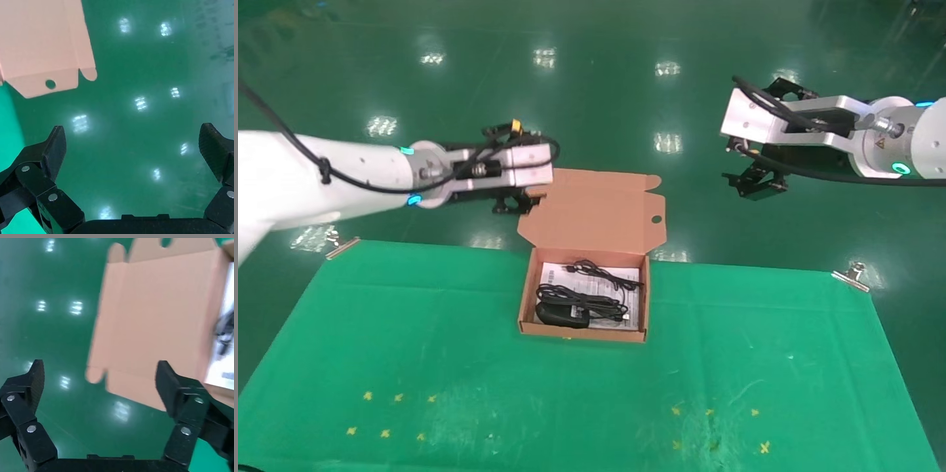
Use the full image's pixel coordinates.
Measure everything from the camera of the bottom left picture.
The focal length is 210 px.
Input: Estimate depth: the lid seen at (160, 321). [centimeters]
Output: I'd say 40.3 centimeters.
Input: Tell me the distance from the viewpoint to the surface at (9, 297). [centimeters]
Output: Close to 91.4 centimeters.
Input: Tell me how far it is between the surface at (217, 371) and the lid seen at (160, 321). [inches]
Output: 5.0 inches
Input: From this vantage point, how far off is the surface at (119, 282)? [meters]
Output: Roughly 0.471 meters from the viewpoint.
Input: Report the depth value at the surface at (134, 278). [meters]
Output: About 0.448 meters.
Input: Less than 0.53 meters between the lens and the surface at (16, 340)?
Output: no
